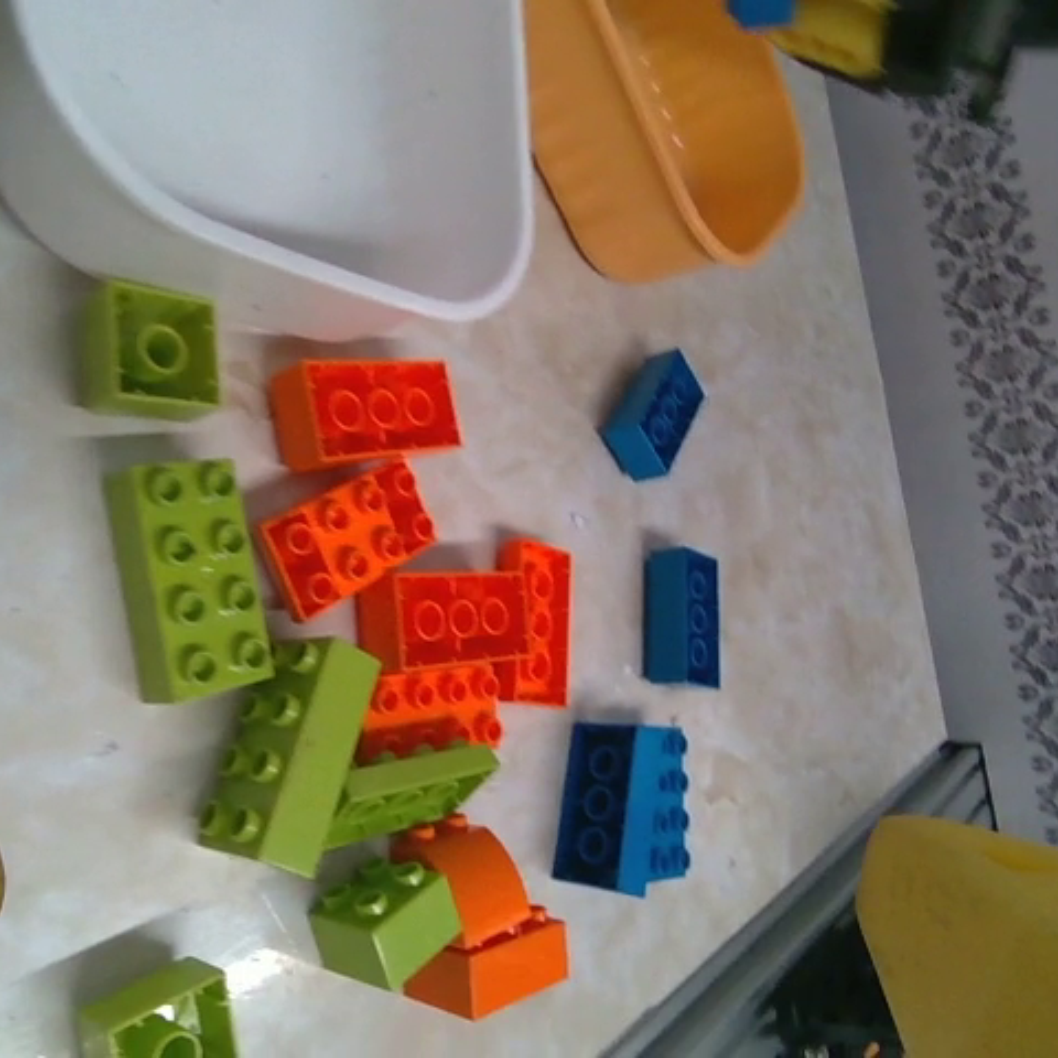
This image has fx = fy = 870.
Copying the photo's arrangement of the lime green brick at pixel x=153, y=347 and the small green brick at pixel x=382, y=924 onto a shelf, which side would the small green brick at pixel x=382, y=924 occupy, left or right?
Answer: right
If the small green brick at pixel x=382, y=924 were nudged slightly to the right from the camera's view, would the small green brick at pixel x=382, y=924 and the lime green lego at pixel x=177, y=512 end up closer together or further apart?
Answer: further apart
